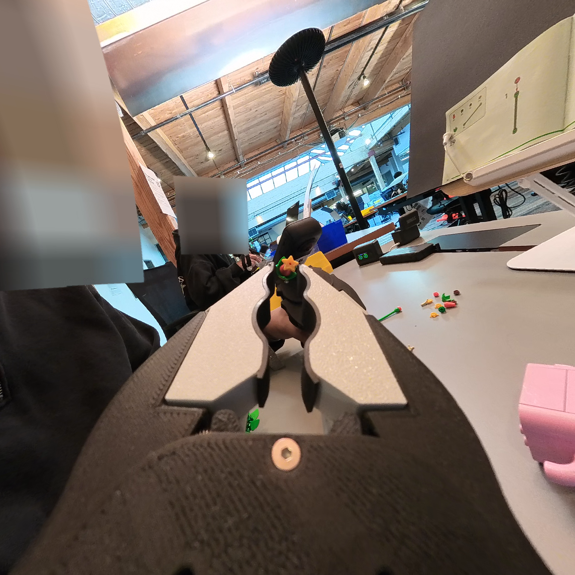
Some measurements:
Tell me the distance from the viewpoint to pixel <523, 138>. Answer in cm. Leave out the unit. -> 24.9
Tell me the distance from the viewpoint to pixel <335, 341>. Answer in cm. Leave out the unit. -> 8.2
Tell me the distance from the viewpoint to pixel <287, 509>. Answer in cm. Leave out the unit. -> 4.3
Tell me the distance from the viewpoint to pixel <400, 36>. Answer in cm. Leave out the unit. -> 439.2
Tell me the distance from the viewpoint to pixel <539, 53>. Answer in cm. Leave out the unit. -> 23.4
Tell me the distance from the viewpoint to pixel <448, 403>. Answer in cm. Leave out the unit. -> 6.4
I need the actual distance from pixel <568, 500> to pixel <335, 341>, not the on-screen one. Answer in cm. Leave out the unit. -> 14.4
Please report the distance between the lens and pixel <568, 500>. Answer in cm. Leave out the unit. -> 11.3
